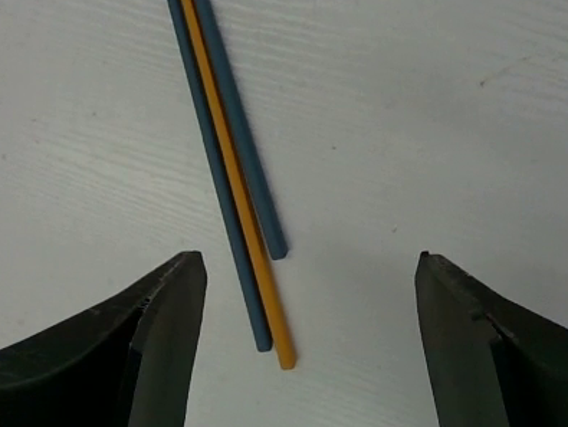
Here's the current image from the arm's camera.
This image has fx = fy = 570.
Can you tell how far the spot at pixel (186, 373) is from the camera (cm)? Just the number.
12.9
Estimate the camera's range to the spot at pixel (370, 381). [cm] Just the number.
26.4
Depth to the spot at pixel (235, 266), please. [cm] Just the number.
25.8
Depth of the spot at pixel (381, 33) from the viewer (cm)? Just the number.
21.1
